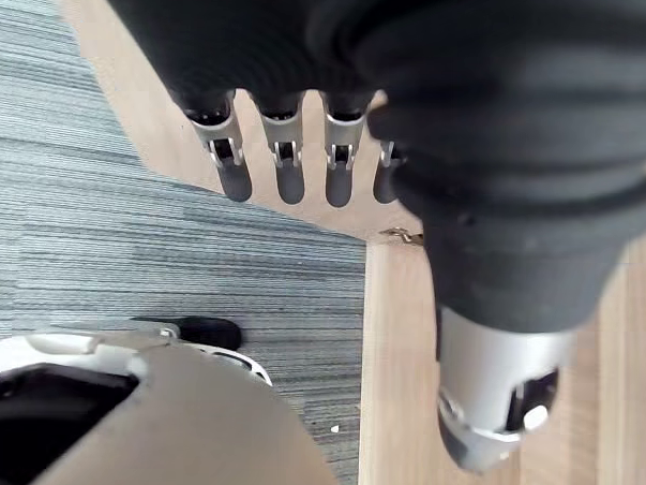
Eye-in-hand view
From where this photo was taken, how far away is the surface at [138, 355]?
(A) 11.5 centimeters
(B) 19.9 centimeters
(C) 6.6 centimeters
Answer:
A
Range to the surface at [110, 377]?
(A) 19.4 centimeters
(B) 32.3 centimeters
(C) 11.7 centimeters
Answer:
C
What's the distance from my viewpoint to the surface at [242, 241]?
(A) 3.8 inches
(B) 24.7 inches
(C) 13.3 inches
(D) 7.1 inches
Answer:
B
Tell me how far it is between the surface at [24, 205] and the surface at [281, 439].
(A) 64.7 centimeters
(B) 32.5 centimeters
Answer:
A
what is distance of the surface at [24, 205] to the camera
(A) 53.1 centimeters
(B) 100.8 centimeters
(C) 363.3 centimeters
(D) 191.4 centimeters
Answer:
A
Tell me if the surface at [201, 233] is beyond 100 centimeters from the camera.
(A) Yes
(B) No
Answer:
B
